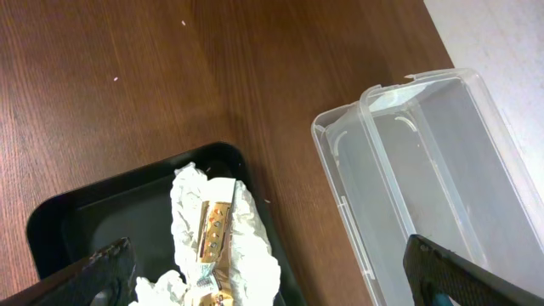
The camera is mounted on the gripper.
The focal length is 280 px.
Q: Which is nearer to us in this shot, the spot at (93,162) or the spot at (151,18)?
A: The spot at (93,162)
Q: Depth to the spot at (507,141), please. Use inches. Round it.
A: About 13 in
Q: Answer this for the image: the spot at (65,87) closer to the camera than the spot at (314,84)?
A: Yes
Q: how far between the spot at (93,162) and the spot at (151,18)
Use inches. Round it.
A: About 7 in
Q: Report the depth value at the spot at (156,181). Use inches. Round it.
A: About 11 in
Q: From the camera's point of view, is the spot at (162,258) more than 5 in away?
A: Yes
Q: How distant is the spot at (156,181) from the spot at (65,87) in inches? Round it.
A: About 5 in
